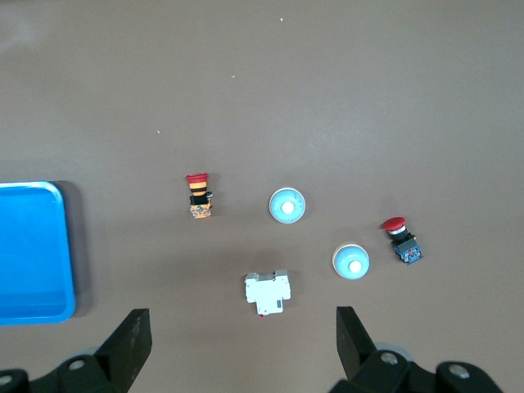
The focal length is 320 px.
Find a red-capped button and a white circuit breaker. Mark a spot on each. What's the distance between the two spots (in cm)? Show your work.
Red-capped button: at (394, 224), depth ≈ 54.4 cm
White circuit breaker: at (268, 290), depth ≈ 55.6 cm
Difference in the image plane ≈ 24.6 cm
Depth difference = 55.6 − 54.4 = 1.2 cm
Distance = √(difference in the image plane² + depth difference²) = √(24.6² + 1.2²) = 24.6 cm
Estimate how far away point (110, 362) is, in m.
0.113
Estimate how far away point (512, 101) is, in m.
0.541
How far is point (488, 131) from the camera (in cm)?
54.7
